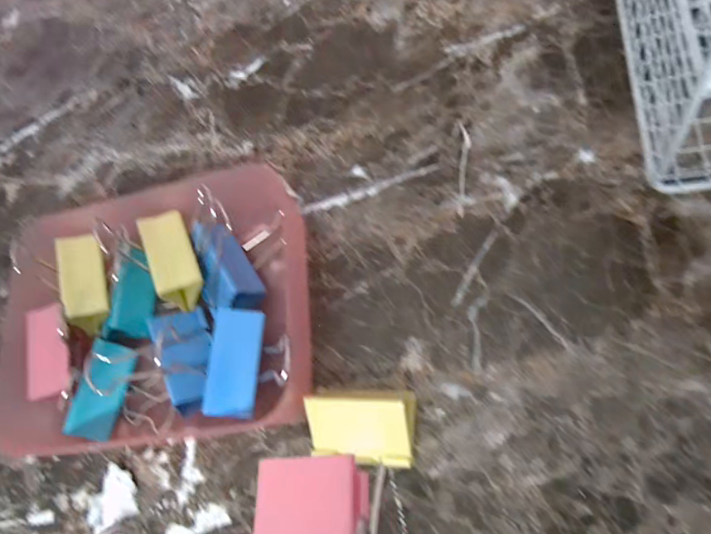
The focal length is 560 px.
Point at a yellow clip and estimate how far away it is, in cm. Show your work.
Location: (166, 244)
Endpoints: (158, 216), (187, 310)
Size in pixels = sqrt((187 - 158)**2 + (310 - 216)**2) = 98 px
True size ~ 5.5 cm
Depth = focal length * true size / size in pixels = 560 * 5.5 / 98 = 31.4 cm
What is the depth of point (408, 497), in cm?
26.8
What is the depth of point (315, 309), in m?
0.314
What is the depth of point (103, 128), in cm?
41.3
